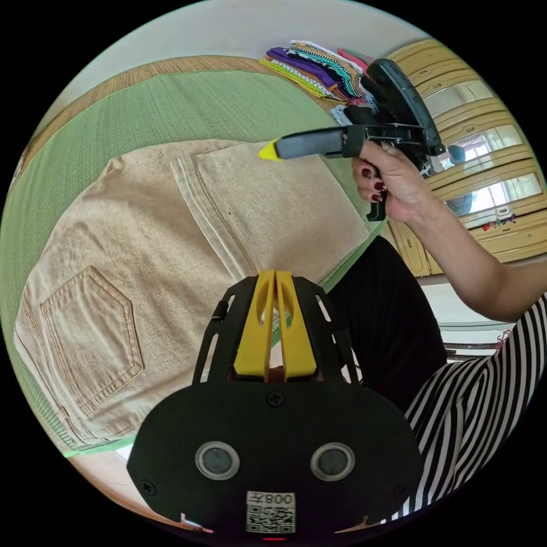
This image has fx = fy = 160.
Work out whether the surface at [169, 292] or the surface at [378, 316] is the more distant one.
The surface at [378, 316]
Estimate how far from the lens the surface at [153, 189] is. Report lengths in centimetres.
Roughly 18.5 cm
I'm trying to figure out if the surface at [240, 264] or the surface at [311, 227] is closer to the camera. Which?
The surface at [240, 264]
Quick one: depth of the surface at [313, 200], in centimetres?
Roughly 30.6 cm
